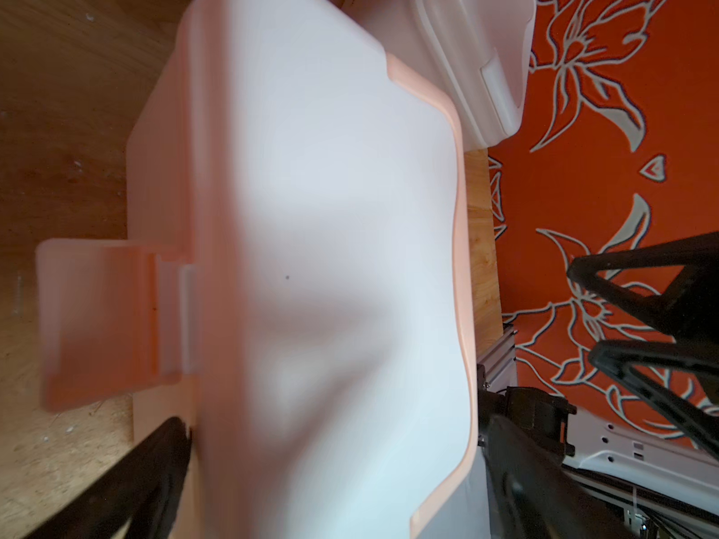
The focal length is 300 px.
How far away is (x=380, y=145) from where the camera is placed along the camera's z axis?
117 mm

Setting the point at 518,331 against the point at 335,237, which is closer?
the point at 335,237

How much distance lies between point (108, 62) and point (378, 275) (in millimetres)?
212

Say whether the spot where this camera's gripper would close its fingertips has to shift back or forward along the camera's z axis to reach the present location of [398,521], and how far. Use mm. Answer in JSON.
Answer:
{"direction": "forward", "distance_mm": 24}

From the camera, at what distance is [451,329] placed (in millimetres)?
153

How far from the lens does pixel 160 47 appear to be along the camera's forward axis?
7.70 inches

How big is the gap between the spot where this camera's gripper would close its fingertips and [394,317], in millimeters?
44

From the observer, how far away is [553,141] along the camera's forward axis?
658mm

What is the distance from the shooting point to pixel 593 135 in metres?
0.614

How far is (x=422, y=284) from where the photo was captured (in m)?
0.136

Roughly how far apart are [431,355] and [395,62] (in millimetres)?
120

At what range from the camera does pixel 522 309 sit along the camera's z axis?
2.438ft

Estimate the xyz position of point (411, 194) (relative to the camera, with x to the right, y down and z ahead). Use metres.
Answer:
(0.022, -0.030, 0.132)

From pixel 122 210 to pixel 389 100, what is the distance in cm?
17.4

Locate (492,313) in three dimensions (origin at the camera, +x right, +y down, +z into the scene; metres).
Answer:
(0.280, 0.086, 0.666)

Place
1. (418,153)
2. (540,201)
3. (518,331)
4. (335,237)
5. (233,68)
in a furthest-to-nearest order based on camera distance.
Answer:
1. (518,331)
2. (540,201)
3. (418,153)
4. (335,237)
5. (233,68)

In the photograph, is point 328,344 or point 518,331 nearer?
point 328,344

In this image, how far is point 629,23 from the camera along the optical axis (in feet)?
1.841

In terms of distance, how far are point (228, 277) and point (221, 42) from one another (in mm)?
60

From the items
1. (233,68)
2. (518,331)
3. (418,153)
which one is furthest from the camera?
(518,331)

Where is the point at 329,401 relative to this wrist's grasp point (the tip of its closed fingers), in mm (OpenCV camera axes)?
(-3, -8, 2)

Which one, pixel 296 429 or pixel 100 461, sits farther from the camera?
pixel 100 461

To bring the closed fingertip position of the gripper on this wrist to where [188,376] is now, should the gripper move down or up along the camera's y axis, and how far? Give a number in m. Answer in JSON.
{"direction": "up", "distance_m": 0.018}

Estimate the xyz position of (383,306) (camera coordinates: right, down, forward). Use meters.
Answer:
(0.009, 0.013, 0.118)

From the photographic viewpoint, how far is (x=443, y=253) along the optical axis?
0.151 meters

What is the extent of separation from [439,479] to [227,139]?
0.155m

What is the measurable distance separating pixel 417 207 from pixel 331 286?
5.7cm
